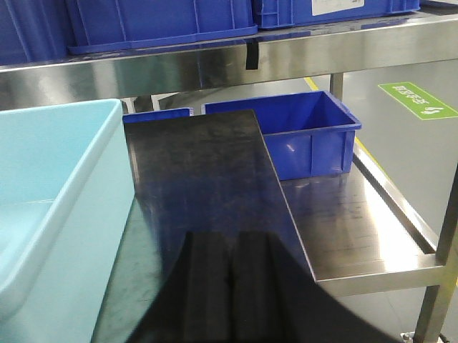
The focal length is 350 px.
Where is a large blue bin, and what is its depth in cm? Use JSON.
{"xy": [107, 25], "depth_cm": 65.3}
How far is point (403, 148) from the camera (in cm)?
192.4
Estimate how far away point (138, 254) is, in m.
0.303
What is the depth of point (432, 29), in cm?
51.0
